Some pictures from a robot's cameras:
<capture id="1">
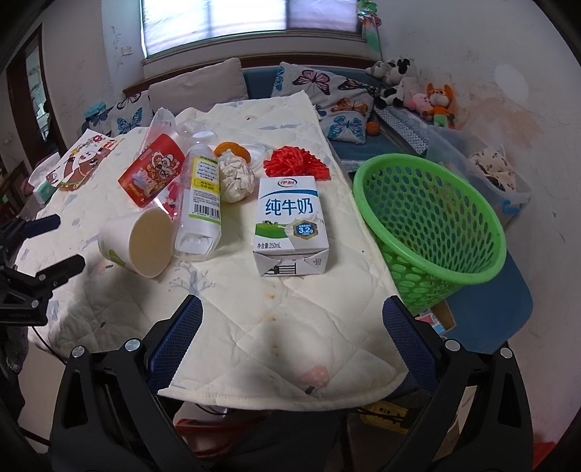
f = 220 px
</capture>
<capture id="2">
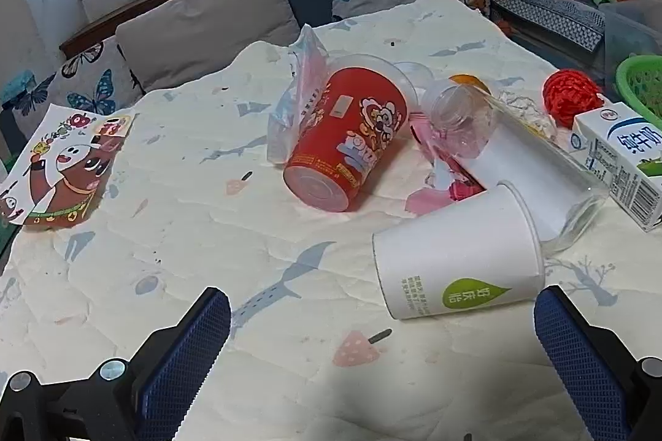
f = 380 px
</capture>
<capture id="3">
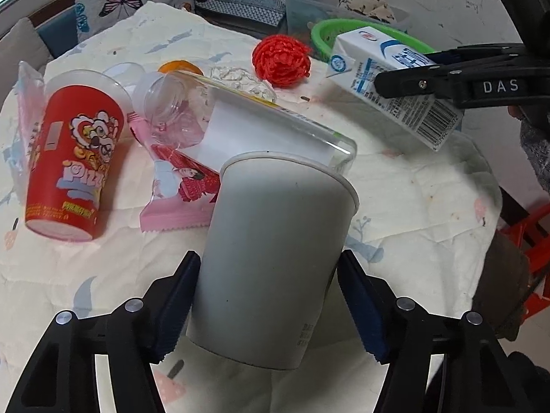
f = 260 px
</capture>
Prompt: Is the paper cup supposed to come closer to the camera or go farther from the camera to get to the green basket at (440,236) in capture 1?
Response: Farther

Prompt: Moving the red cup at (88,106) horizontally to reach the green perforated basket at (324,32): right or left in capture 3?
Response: Right

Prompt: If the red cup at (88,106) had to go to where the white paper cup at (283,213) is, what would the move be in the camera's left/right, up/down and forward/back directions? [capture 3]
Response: Right: 13.5 centimeters, then down: 6.9 centimeters, then back: 5.6 centimeters

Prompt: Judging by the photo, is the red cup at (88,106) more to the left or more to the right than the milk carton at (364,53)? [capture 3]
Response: Left

